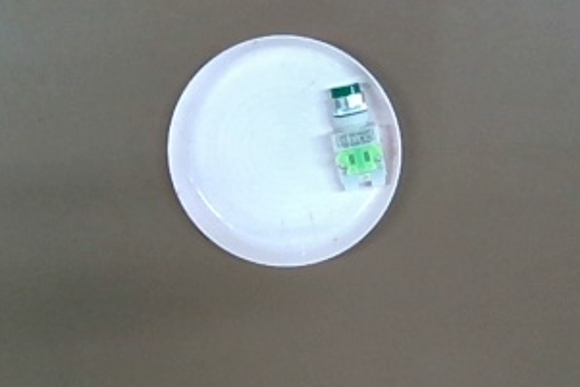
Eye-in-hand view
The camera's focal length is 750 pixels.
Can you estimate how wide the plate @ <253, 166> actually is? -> about 18.4 cm
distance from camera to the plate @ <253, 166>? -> about 60.6 cm
